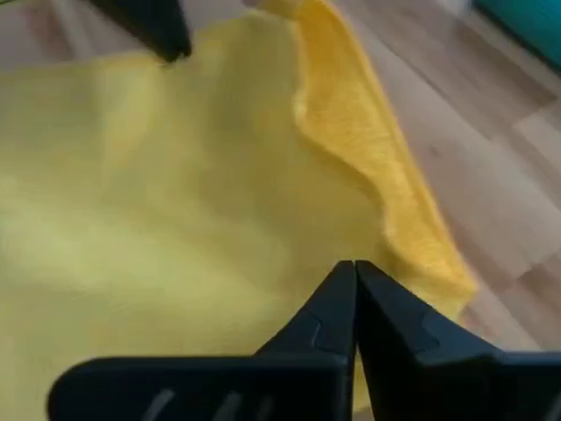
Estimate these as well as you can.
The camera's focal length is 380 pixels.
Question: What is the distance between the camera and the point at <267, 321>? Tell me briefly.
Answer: Maybe 12.4cm.

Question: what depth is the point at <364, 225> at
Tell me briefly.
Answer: 13.4cm, roughly.

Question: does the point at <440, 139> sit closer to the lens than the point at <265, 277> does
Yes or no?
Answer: No.

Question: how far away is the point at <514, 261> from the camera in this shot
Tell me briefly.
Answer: 12.5cm.

